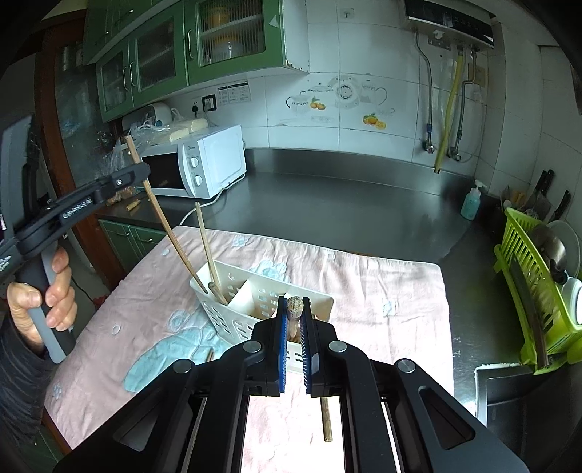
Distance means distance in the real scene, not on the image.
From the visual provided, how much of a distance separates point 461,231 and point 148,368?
0.961 metres

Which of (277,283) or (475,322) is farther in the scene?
(475,322)

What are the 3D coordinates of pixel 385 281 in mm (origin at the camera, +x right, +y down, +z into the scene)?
(207, 74, 455)

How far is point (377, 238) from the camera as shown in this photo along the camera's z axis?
0.599 m

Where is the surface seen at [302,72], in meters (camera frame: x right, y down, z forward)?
(0.046, -0.672, 0.664)

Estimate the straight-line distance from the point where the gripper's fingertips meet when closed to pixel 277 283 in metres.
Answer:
0.164

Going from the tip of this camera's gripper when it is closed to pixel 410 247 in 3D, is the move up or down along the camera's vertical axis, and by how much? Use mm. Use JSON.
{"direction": "up", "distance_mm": 38}

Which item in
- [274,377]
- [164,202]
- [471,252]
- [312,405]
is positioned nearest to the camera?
[274,377]

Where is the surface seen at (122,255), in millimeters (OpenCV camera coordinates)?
(-983, 49, 1048)

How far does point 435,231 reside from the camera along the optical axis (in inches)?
24.35

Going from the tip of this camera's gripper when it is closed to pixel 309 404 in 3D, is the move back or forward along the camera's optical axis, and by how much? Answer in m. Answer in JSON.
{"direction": "forward", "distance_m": 0.144}

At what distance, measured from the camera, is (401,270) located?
1.569 feet

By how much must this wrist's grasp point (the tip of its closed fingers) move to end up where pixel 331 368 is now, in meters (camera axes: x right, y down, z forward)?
(0.014, 0.007, -0.057)

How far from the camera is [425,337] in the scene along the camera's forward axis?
0.339 metres

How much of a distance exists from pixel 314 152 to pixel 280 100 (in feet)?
0.942

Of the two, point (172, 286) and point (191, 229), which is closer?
point (172, 286)

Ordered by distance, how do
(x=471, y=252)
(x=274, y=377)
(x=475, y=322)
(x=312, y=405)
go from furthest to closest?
(x=471, y=252) → (x=475, y=322) → (x=312, y=405) → (x=274, y=377)

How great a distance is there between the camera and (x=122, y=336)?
35.4 centimetres

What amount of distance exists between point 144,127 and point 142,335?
855mm

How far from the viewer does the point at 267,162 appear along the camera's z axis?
3.343 ft

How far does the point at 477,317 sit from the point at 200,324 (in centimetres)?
60.4

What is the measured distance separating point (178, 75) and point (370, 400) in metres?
0.943

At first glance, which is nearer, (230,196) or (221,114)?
(230,196)

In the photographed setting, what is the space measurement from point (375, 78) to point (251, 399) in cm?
105.0

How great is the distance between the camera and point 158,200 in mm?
895

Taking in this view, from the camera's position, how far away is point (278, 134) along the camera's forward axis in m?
0.935

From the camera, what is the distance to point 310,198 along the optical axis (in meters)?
0.800
